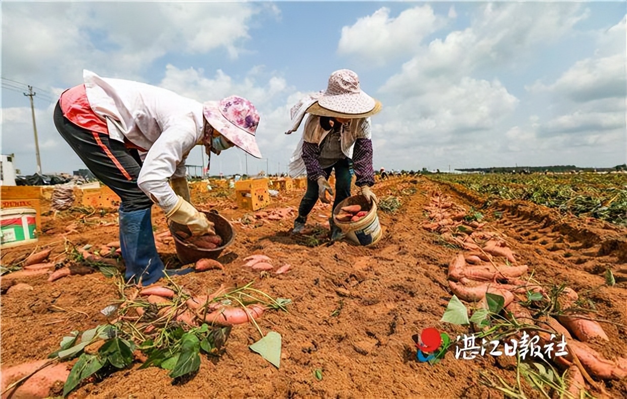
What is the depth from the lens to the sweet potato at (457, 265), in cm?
219.5
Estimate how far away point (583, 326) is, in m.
1.475
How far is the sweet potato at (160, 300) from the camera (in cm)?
166.3
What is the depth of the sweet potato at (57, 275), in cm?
223.2
